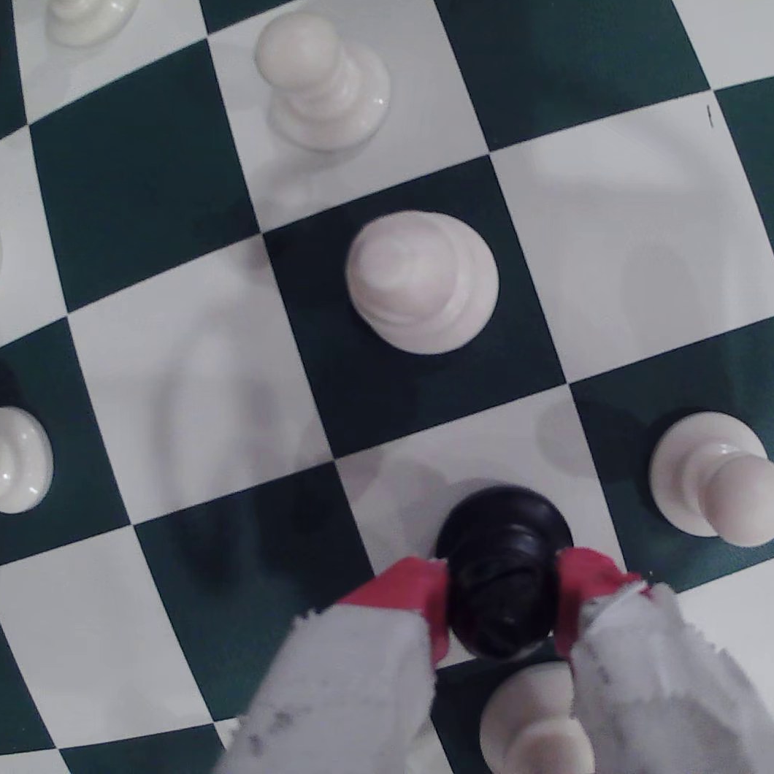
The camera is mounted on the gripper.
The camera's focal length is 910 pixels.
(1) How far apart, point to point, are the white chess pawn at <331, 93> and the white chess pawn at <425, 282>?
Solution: 3.9 cm
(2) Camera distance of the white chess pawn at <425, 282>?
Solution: 9.9 cm
